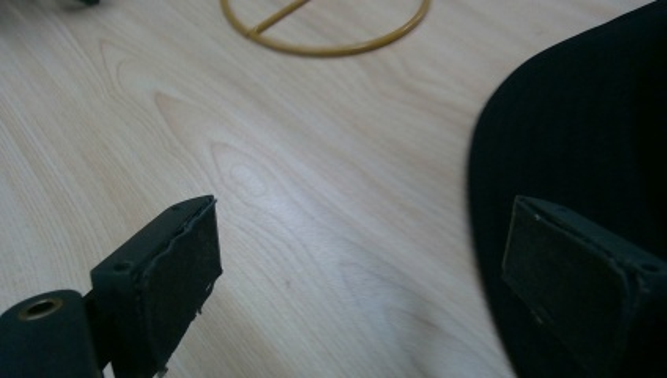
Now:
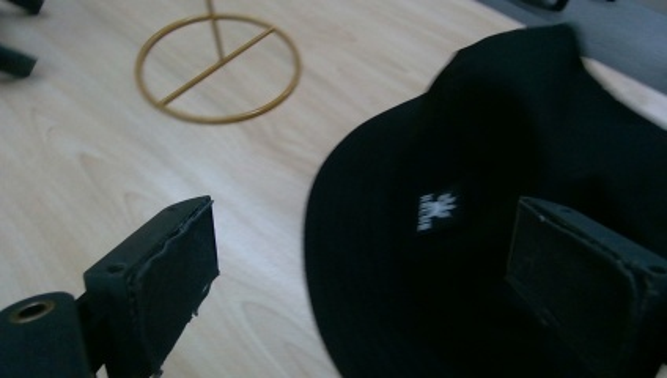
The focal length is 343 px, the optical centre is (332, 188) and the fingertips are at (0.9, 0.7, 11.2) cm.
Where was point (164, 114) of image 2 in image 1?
[257, 45]
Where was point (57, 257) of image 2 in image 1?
[125, 225]
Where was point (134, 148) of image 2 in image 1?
[220, 86]
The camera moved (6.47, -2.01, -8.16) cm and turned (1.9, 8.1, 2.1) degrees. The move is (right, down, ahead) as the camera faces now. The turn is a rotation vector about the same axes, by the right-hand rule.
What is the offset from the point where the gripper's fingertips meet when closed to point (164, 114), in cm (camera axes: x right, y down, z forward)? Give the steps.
In image 1: (257, 45)
Lens distortion: small
With the camera's turn undone = (257, 45) rotated by (-1.9, -8.1, -2.1) degrees = (200, 56)
Parallax in y = 56 − 114 = -58 px
Pixels from centre = 56 − 188 = -132 px
Depth = (focal length × move down − pixels from centre × move ahead) / parallax = (343 × (-2.01) − (-132) × (-8.16)) / (-58) = (-689.43 − 1077.12) / (-58) = -1766.55 / (-58) = 30.5 cm
Right of the camera ≈ -15.1 cm
Down from the camera ≈ -6.7 cm
Offset = (right, down, depth) − fingertips = (-15.1, -6.7, 30.5) − (0.9, 0.7, 11.2) = (-16.0, -7.4, 19.3) cm
Is that point where the fingertips would close? no
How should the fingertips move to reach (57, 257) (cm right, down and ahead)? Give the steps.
In image 1: (125, 225)
Lens distortion: small
With the camera's turn undone = (125, 225) rotated by (-1.9, -8.1, -2.1) degrees = (53, 250)
Parallax in y = 250 − 257 = -7 px, too small to triangulate
Estimated depth ≈ 23.4 cm
Right of the camera ≈ -19.0 cm
Down from the camera ≈ 4.7 cm
Offset = (right, down, depth) − fingertips = (-19.0, 4.7, 23.4) − (0.9, 0.7, 11.2) = (-19.9, 4.0, 12.2) cm
Is that point where the fingertips would close? no
